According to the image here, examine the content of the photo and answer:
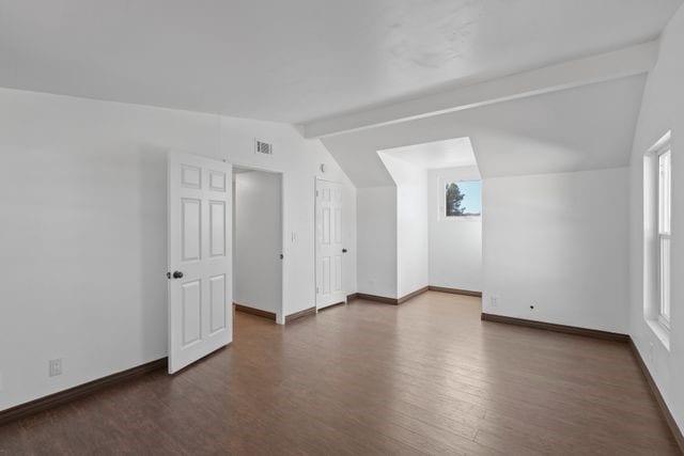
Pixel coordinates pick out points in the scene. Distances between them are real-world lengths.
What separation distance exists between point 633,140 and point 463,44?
8.01 ft

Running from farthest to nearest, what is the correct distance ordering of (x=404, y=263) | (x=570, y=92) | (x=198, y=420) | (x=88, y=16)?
1. (x=404, y=263)
2. (x=570, y=92)
3. (x=198, y=420)
4. (x=88, y=16)

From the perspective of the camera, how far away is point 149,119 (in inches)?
123

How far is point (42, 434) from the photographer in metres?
2.23

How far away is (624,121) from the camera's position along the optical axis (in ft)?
10.5

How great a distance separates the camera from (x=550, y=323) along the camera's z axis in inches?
169

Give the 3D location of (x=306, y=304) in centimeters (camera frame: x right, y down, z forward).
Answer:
(-52, 112, 489)

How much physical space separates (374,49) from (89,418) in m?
3.32

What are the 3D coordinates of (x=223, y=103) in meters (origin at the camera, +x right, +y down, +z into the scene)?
(-1.17, -1.24, 3.32)

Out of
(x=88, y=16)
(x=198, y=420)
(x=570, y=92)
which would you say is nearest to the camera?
(x=88, y=16)

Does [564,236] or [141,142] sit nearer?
[141,142]

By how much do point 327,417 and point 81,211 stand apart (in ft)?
8.27

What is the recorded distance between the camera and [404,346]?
3.72 metres

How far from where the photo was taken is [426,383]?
2.86 m

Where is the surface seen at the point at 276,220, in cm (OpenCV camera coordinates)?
(-90, -10, 460)

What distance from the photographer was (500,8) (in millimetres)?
1910

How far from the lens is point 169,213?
9.88ft

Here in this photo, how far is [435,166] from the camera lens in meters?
6.29

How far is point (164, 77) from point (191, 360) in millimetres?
2524

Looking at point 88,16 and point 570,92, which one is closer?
point 88,16

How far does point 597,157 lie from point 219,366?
4.61 metres

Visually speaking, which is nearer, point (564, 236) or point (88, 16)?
point (88, 16)

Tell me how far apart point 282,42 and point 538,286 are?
4.18 m
